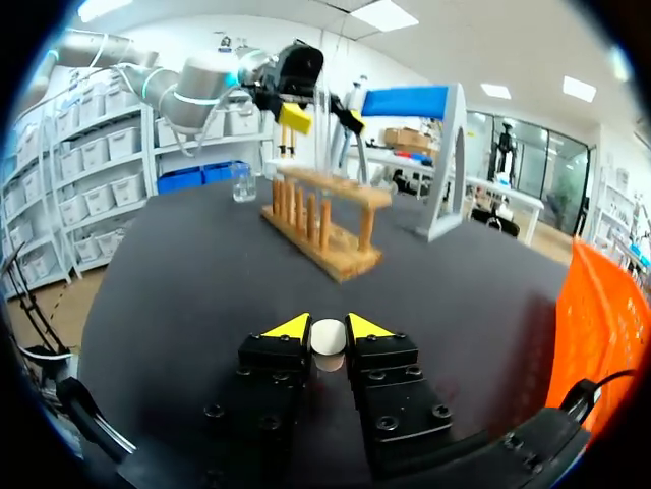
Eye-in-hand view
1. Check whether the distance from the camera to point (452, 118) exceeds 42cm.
Nope
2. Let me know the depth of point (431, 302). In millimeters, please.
188mm
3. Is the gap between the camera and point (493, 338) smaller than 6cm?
Nope
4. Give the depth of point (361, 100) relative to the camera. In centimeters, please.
40.2cm
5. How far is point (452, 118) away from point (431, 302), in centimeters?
28.0cm
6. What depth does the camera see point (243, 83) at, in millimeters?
259mm
